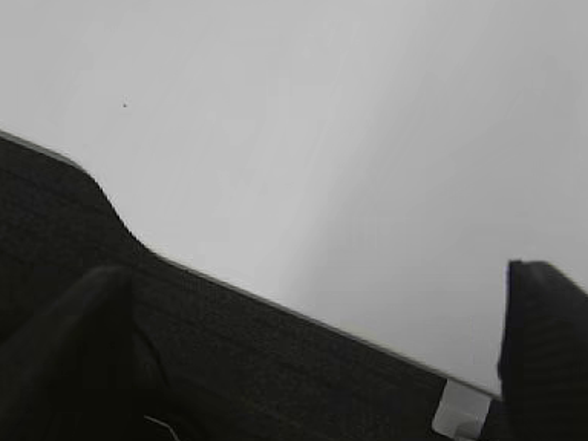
What depth does the camera see the spot at (75, 2) at? (in cm) Answer in JSON. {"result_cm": 34.6}
Check whether the distance from the camera to the spot at (251, 339) is below 140 centimeters. Answer in JSON. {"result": true}
So how far away from us is the spot at (584, 39) in this picture? (in cm) Answer in JSON. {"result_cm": 33.4}
